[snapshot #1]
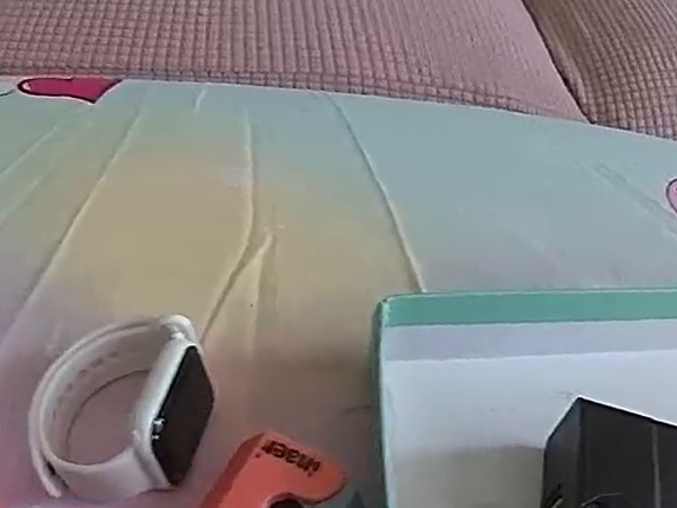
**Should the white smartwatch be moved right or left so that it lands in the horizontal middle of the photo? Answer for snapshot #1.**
Right.

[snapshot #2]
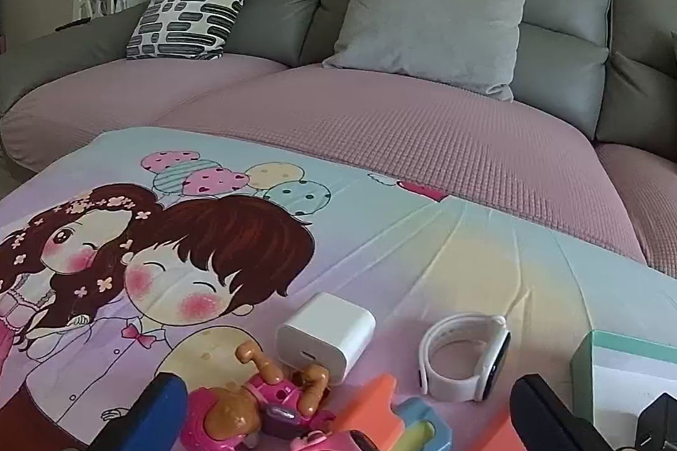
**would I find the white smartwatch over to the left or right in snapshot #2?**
Right.

